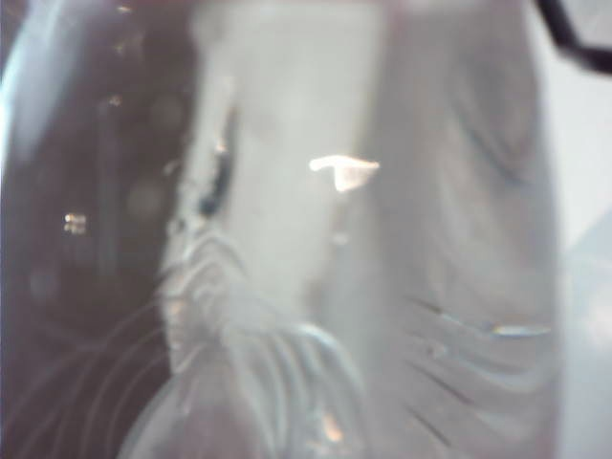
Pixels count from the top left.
line length pixel (357, 58) to pixel (338, 65) (inches): 0.6
pixel (357, 58) camera depth (inches): 13.7
distance from camera to pixel (338, 65) (inches): 13.7
pixel (322, 35) camera distance (inches): 13.8
